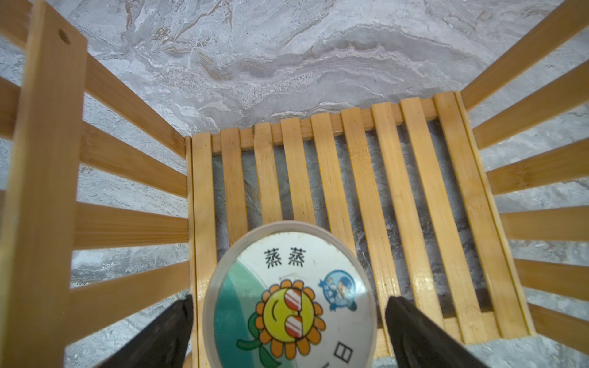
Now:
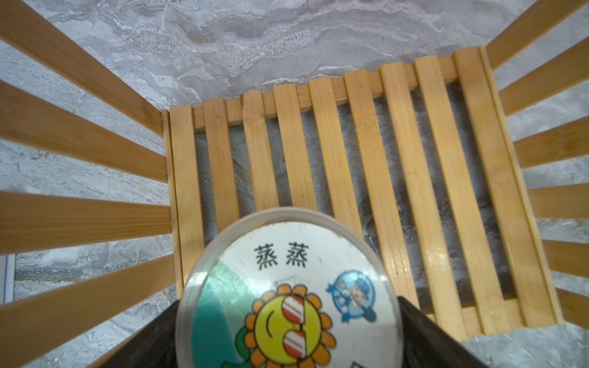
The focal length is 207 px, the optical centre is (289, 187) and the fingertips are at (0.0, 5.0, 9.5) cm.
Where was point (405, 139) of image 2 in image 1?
[392, 167]
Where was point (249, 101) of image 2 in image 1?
[260, 131]
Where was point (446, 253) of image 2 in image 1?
[429, 268]
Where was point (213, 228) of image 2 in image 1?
[224, 239]
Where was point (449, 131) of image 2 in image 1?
[430, 161]
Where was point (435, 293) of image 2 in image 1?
[420, 305]
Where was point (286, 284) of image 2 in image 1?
[287, 279]
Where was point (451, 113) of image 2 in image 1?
[431, 146]
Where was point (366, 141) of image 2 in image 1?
[359, 168]
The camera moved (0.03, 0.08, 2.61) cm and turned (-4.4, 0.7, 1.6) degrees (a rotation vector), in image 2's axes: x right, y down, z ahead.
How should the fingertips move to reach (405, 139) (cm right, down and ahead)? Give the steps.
Match in image 1: (392, 167)
Lens distortion: small
With the camera's turn undone = (392, 167) rotated by (4.4, -0.7, -1.6) degrees = (389, 148)
Disparity in x = 389 − 405 = -16 px
Pixels from centre = 389 − 289 = 100 px
Depth = (focal length × move right − pixels from centre × move ahead) / disparity = (207 × 0.03 − 100 × 2.61) / (-16) = (6.21 − 261) / (-16) = -254.79 / (-16) = 15.9 cm
Right of the camera ≈ 8.9 cm
Down from the camera ≈ -3.5 cm
From the fingertips = (right, down, depth) − fingertips = (8.9, -3.5, 15.9) − (0.0, 5.0, 9.5) = (8.9, -8.5, 6.4) cm
Between the fingers? no
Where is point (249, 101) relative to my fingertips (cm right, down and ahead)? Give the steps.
Match in image 1: (260, 131)
Lens distortion: small, but non-square pixels can throw off triangulation
Depth by eye ≈ 17.4 cm
Right of the camera ≈ -3.3 cm
Down from the camera ≈ -6.8 cm
From the fingertips = (right, down, depth) − fingertips = (-3.3, -6.8, 17.4) − (0.0, 5.0, 9.5) = (-3.3, -11.8, 7.9) cm
Between the fingers? no
